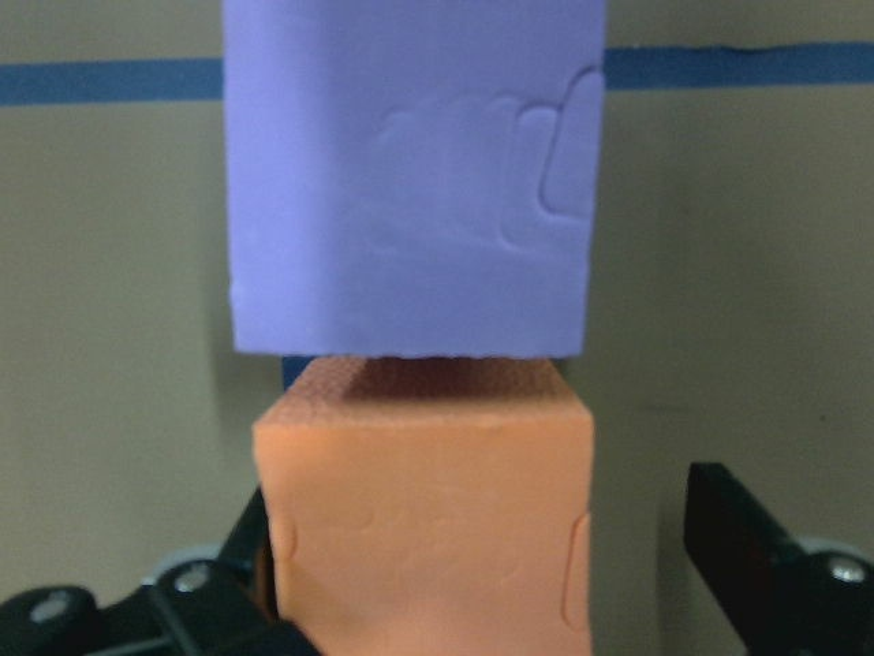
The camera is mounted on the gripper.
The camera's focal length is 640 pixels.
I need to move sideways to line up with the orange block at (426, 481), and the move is 0.014 m to the left.
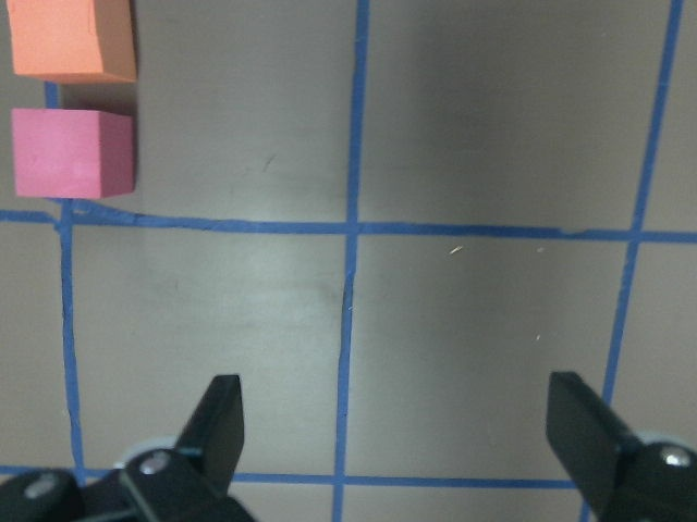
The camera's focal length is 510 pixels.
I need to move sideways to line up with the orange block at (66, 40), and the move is 0.208 m to the left.
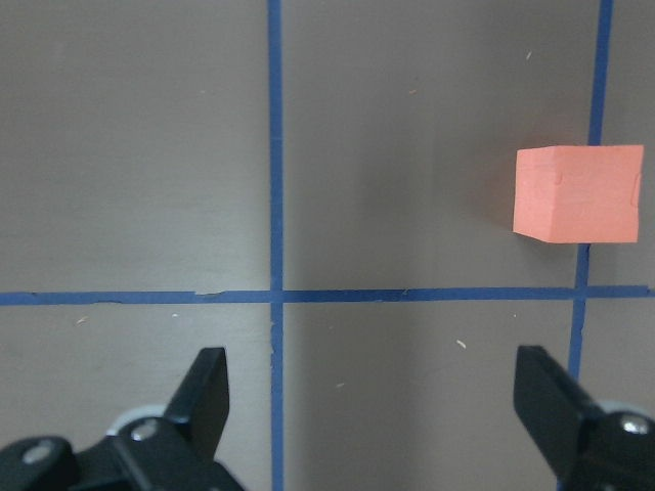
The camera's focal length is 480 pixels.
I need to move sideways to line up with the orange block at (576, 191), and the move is 0.141 m to the right.
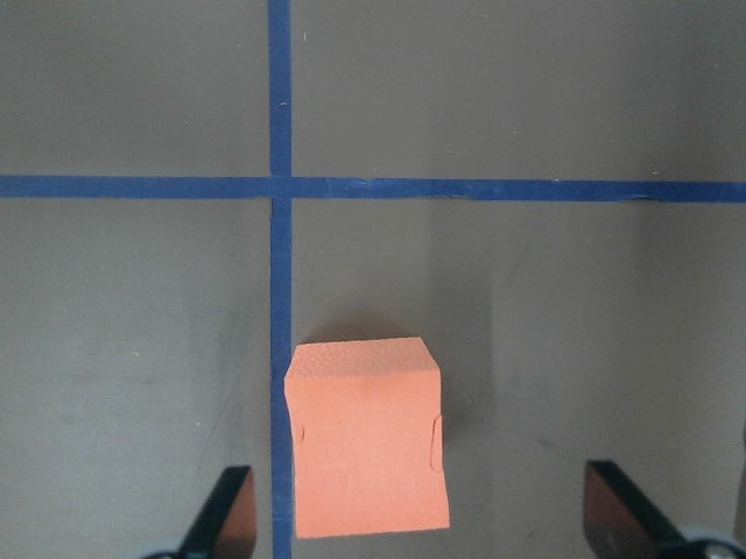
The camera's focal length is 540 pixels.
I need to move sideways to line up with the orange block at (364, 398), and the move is 0.017 m to the left.
